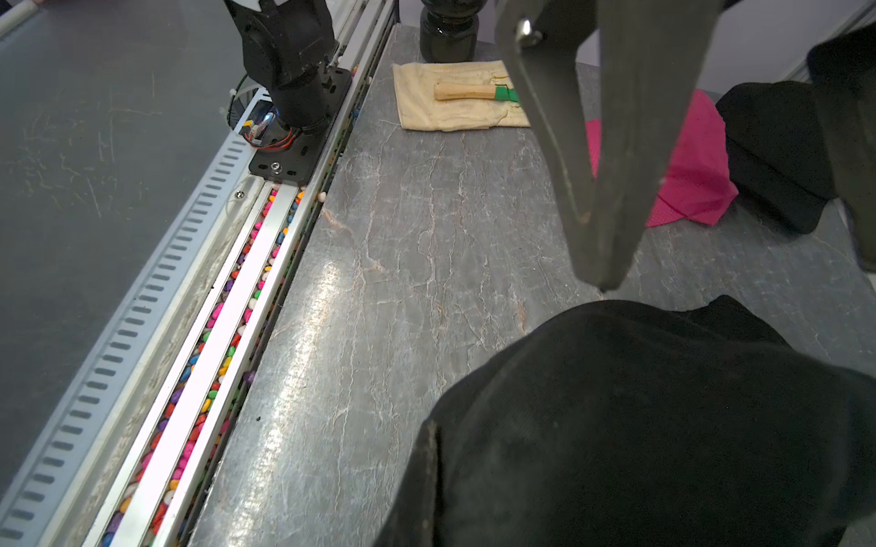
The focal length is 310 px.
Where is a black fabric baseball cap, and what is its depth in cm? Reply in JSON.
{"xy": [777, 151], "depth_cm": 41.4}
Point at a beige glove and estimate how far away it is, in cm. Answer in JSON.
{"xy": [424, 115], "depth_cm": 43.2}
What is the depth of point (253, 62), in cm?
29.8
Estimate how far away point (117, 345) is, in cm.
28.6
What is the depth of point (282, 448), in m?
0.265
